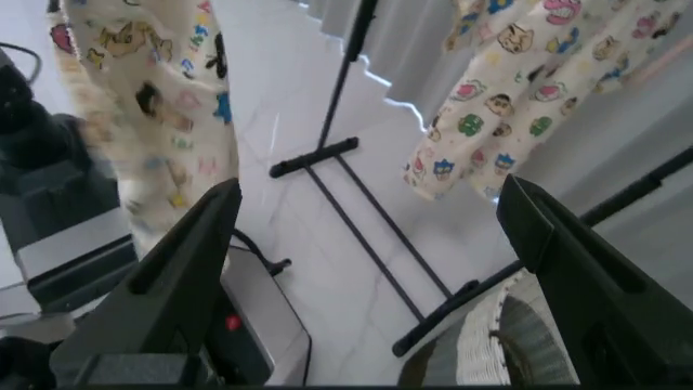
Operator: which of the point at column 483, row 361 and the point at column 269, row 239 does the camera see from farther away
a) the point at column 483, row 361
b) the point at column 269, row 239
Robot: b
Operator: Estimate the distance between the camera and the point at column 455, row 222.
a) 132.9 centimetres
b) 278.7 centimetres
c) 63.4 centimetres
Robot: a
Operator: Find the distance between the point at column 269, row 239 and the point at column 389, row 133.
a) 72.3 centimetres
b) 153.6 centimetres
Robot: a
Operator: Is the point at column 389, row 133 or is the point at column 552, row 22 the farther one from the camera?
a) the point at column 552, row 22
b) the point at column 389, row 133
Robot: b
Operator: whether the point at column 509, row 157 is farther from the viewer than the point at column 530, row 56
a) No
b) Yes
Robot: b
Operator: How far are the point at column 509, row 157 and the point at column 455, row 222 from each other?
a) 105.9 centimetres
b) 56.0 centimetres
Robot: b
